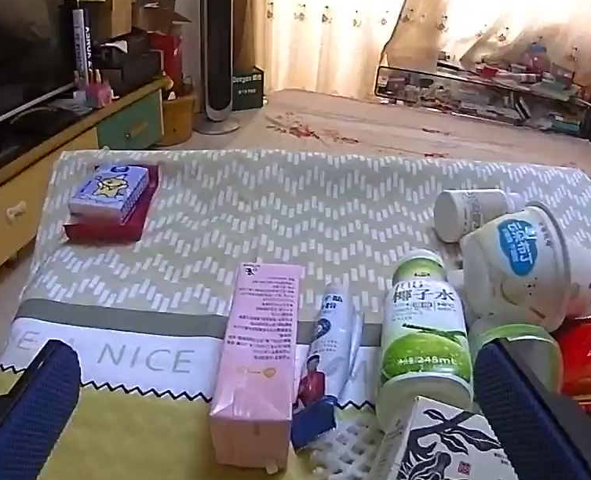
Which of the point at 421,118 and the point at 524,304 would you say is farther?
the point at 421,118

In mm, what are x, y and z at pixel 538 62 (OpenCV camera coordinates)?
(1414, -996, 2397)

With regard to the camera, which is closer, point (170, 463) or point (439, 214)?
point (170, 463)

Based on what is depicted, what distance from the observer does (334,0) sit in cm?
256.5

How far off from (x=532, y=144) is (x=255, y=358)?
2.266 metres

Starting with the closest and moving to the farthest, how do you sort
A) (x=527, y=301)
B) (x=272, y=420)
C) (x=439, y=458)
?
(x=439, y=458) < (x=272, y=420) < (x=527, y=301)

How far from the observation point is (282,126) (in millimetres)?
2101

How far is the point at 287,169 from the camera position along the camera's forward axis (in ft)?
1.586

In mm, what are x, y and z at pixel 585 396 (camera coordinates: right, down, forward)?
(168, 92, 233)

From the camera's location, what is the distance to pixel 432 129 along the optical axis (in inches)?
85.99

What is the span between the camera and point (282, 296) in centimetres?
27.8

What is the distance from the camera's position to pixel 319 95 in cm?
260.8

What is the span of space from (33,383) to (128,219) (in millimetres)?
334

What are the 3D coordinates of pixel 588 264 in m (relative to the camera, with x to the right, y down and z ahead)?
(0.212, 0.020, 0.304)

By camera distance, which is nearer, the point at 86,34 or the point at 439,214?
the point at 439,214

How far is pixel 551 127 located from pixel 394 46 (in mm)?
1022

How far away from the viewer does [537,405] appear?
8.2 cm

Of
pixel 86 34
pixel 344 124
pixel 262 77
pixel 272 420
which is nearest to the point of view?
pixel 272 420

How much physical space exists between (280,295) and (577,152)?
2322 millimetres

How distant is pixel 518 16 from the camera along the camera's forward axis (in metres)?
2.375

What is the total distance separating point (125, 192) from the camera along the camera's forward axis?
0.409 m

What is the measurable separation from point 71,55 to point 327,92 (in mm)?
1496

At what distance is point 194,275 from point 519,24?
2770mm
